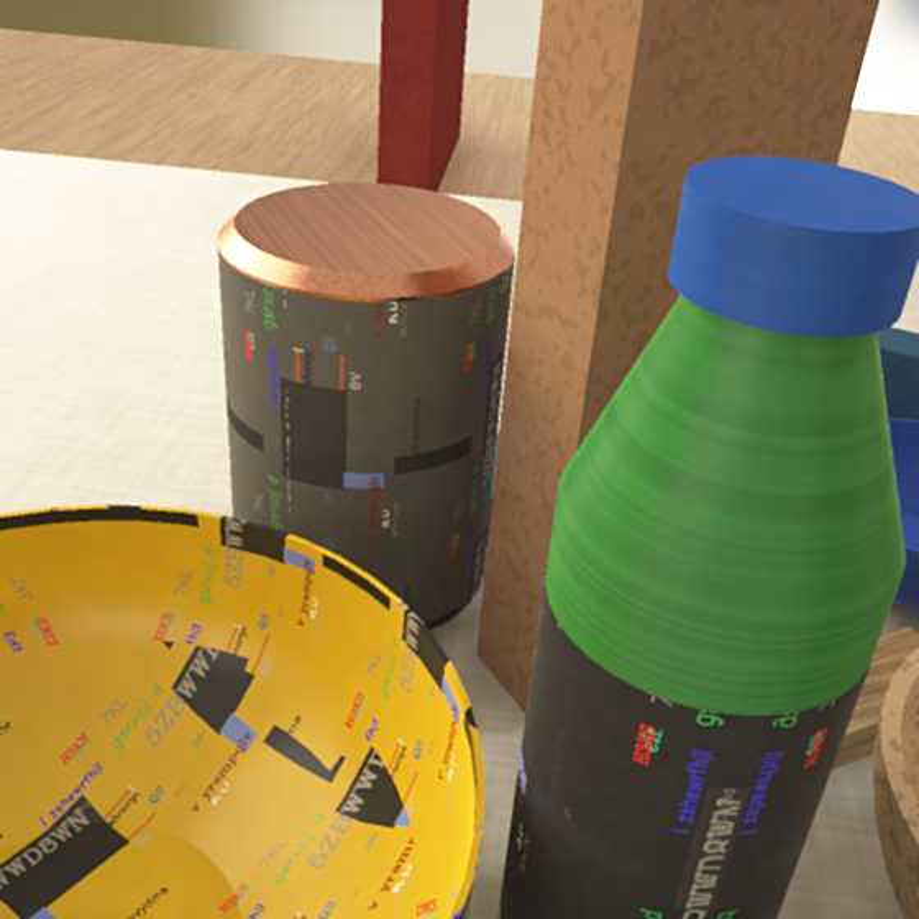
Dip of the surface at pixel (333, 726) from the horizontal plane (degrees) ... 46
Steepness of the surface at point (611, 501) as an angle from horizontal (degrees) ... 69
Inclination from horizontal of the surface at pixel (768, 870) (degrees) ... 90
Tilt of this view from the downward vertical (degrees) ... 58
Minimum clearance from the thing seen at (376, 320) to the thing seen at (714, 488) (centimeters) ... 8
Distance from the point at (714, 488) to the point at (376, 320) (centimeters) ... 12
